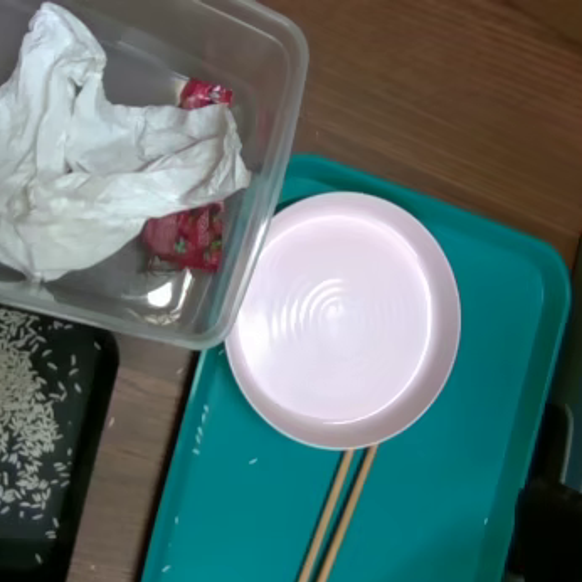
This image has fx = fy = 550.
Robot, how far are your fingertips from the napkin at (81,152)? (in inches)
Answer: 11.3 in
